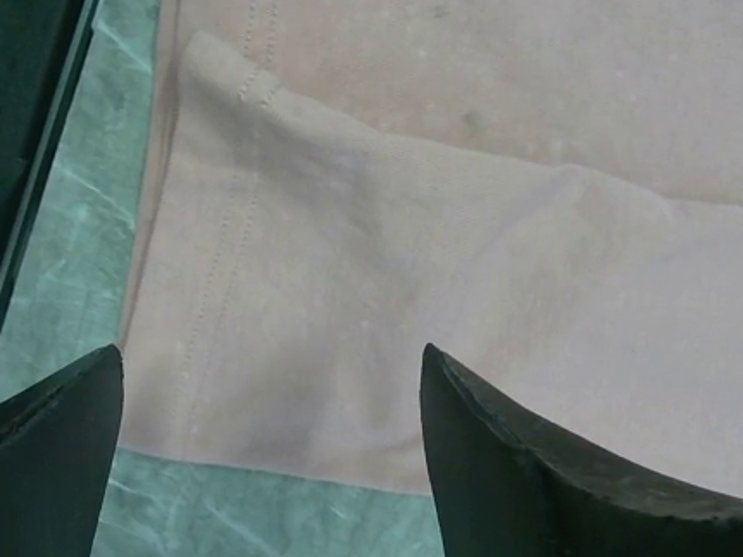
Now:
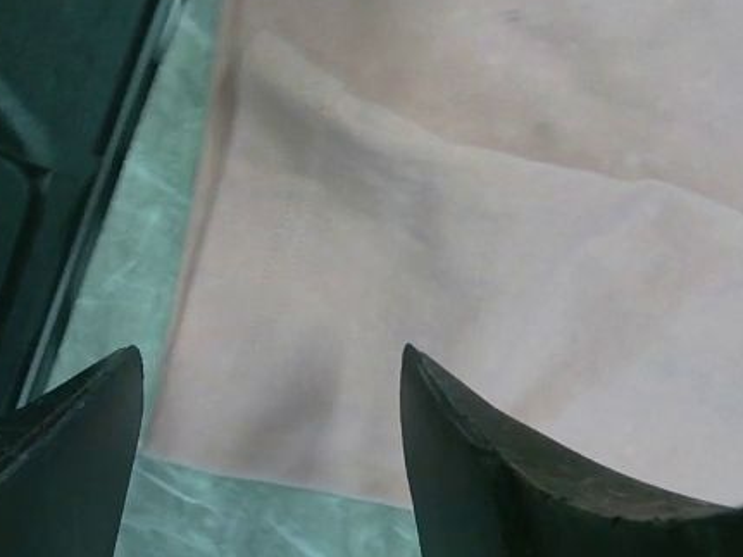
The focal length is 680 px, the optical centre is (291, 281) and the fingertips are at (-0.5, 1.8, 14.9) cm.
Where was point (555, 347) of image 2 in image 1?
[492, 325]
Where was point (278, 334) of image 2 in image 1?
[229, 322]
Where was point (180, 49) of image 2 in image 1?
[99, 53]
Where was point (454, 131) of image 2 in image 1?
[387, 123]
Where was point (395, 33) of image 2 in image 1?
[327, 31]
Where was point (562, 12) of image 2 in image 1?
[484, 8]
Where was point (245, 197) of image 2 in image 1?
[191, 190]
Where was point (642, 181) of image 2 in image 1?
[564, 166]
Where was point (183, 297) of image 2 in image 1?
[135, 289]
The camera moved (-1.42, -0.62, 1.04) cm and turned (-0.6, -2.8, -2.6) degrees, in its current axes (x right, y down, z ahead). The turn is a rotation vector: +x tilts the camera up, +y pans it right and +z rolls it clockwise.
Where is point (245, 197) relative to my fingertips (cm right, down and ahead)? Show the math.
In image 1: (191, 190)
Lens distortion: small
Corrected for the turn = (191, 190) rotated by (0.6, 2.8, 2.6) degrees = (229, 180)
Parallax in y = 180 − 197 = -17 px
Pixels from centre = 180 − 281 = -101 px
Depth = (focal length × move down − pixels from centre × move ahead) ÷ parallax = (680 × (-0.62) − (-101) × 1.04) ÷ (-17) = (-421.6 − (-105.04)) ÷ (-17) = -316.56 ÷ (-17) = 18.6 cm
Right of the camera = (x − centre x) × depth ÷ focal length = (245 − 291) × 18.6 ÷ 680 = -1.3 cm
Down from the camera = (y − centre y) × depth ÷ focal length = (197 − 281) × 18.6 ÷ 680 = -2.3 cm
From the fingertips = (right, down, depth) − fingertips = (-1.3, -2.3, 18.6) − (-0.5, 1.8, 14.9) = (-0.8, -4.1, 3.7) cm
Between the fingers? no
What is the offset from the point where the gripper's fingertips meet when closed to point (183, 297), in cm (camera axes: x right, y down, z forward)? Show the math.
In image 1: (135, 289)
Lens distortion: small
Corrected for the turn = (135, 289) rotated by (0.6, 2.8, 2.6) degrees = (170, 276)
Parallax in y = 276 − 297 = -21 px
Pixels from centre = 276 − 281 = -5 px
Depth = (focal length × move down − pixels from centre × move ahead) ÷ parallax = (680 × (-0.62) − (-5) × 1.04) ÷ (-21) = (-421.6 − (-5.2)) ÷ (-21) = -416.4 ÷ (-21) = 19.8 cm
Right of the camera = (x − centre x) × depth ÷ focal length = (183 − 291) × 19.8 ÷ 680 = -3.1 cm
Down from the camera = (y − centre y) × depth ÷ focal length = (297 − 281) × 19.8 ÷ 680 = 0.5 cm
From the fingertips = (right, down, depth) − fingertips = (-3.1, 0.5, 19.8) − (-0.5, 1.8, 14.9) = (-2.6, -1.3, 4.9) cm
Between the fingers? no
